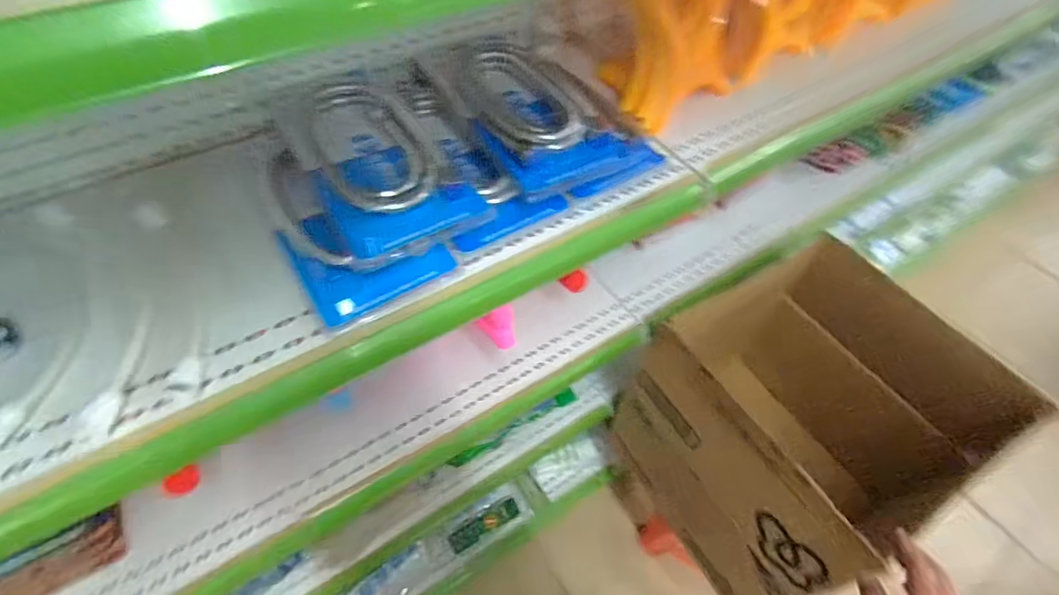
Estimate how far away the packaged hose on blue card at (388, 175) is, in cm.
51.2
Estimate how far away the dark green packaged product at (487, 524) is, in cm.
136.9
